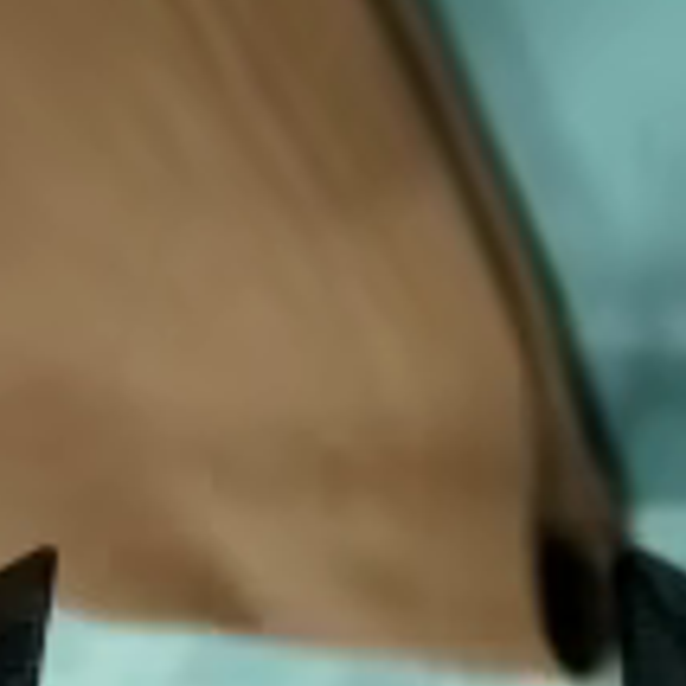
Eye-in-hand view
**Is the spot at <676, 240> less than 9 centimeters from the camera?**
no

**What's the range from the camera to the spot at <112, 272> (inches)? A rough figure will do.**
around 8 inches

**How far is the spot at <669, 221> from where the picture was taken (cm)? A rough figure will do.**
around 16 centimeters

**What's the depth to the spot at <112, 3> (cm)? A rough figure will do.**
around 16 centimeters

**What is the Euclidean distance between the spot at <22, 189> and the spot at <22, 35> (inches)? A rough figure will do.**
around 1 inch

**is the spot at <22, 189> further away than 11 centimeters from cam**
yes

